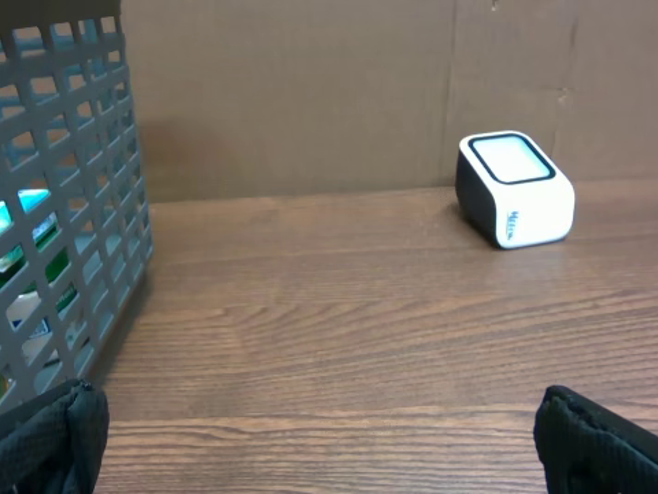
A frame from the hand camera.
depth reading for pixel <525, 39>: 539 mm
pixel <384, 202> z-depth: 591 mm
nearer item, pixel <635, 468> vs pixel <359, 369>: Pixel <635, 468>
